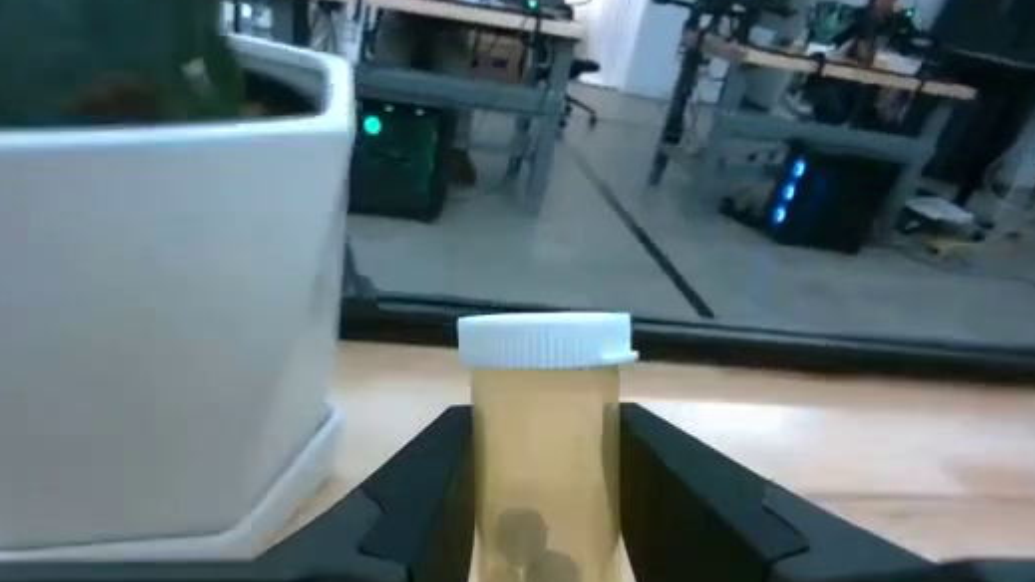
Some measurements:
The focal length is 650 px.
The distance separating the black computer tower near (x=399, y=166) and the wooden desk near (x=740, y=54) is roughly 182.9cm.
